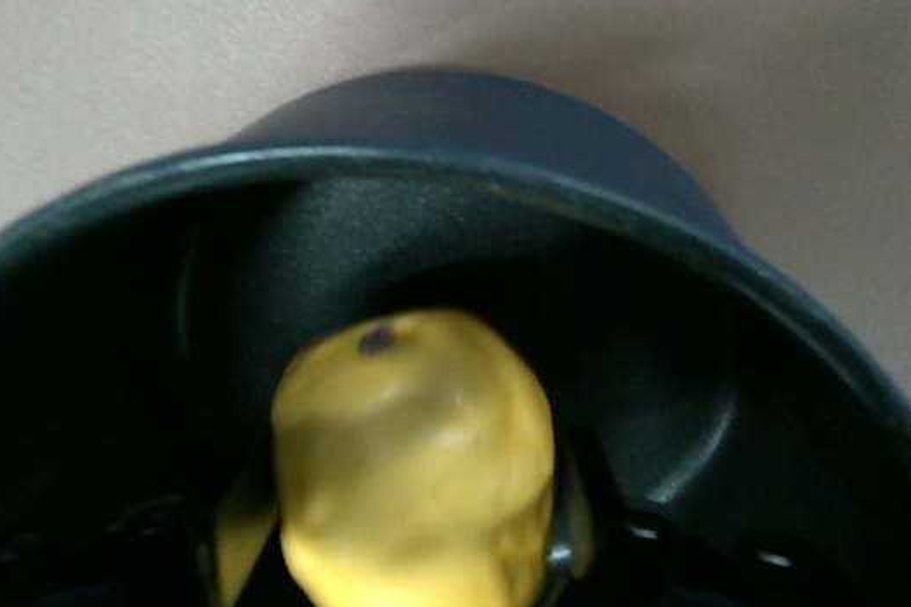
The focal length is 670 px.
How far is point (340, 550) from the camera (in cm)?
13.0
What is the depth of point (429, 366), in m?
0.132
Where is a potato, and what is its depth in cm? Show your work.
Position in the image: (413, 460)
Opposite edges: (275, 466), (554, 466)
Size in pixels = 554 - 275 = 279 px
Actual size ≈ 5.7 cm
Distance = focal length * actual size / size in pixels = 670 * 5.7 / 279 = 13.7 cm
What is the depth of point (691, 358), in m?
0.171
